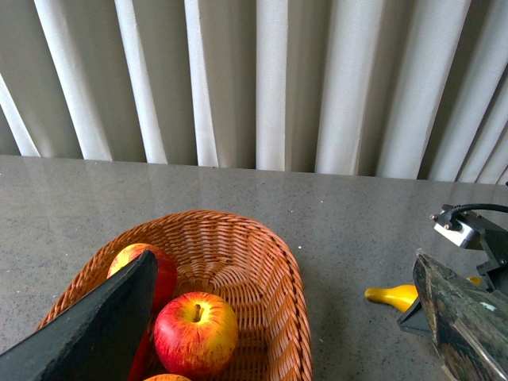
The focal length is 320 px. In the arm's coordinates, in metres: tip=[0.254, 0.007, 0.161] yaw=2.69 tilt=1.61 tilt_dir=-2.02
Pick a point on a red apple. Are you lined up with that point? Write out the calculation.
Red apple: at (196, 327)
Going straight down, the gripper lands: below the image
Offset right in the image ≈ -0.052 m
Offset up in the image ≈ 0.099 m
Image right, in the arm's axes = (cos(yaw), sin(yaw)) = (cos(2.69), sin(2.69)) = (-0.900, 0.436)
Image up, in the arm's axes = (-sin(yaw), cos(yaw)) = (-0.436, -0.900)
Move = offset right × image right + offset up × image up = -0.052 × (-0.900, 0.436) + 0.099 × (-0.436, -0.900) = (0.004, -0.112) m
Goal = tip + move = (0.254, 0.007) + (0.004, -0.112) = (0.258, -0.105) m
Distance to move = √(0.004² + (-0.112)²) = 0.112 m
Lined up (within 0.02 m)? 0.112 ≥ 0.02, so no
